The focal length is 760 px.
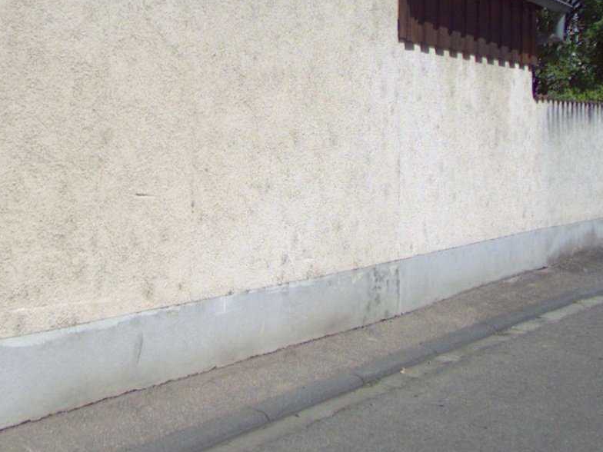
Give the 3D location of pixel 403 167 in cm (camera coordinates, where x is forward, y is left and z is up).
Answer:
(682, -83, 49)

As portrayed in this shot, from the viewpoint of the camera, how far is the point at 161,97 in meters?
4.50

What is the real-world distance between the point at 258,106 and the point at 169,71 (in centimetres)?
88

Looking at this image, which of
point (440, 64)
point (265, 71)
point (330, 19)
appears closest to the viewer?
point (265, 71)

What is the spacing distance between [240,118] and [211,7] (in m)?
0.74

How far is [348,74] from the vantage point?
609 cm

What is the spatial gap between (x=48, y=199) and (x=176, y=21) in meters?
1.39

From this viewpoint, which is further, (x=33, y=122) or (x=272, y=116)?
(x=272, y=116)

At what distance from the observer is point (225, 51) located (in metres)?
4.95

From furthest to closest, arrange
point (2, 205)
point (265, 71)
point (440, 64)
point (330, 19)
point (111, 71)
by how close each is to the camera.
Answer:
point (440, 64) > point (330, 19) > point (265, 71) > point (111, 71) > point (2, 205)

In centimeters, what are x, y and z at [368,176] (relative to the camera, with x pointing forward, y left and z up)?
(637, -51, 38)

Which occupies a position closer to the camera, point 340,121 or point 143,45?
point 143,45

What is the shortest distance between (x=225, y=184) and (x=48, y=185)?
142 centimetres

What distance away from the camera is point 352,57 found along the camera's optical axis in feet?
20.1

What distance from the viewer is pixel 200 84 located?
4.78 m

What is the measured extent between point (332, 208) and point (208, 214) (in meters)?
1.37

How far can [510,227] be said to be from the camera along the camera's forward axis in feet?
29.1

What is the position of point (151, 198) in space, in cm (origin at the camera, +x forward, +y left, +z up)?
(447, 88, 14)

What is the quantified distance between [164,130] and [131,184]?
1.34ft

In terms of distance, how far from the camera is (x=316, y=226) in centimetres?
586

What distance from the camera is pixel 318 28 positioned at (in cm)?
573

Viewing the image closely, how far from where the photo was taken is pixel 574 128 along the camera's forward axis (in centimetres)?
1033

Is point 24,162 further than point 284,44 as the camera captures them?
No
